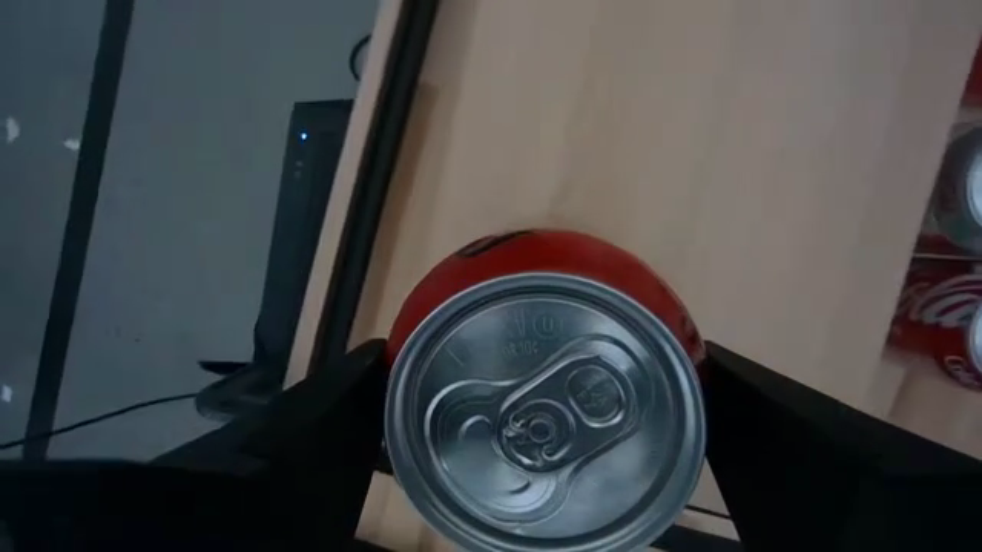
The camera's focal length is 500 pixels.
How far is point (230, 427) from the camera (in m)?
0.066
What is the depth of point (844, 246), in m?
0.199
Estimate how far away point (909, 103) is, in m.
0.194
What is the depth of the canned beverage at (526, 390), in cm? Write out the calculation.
True size ≈ 5.0 cm
Edges: (388, 390), (698, 390)
Size in the image = 698 − 388 = 310 px
Depth = focal length × true size ÷ size in the image = 500 × 5.0 ÷ 310 = 8.1 cm
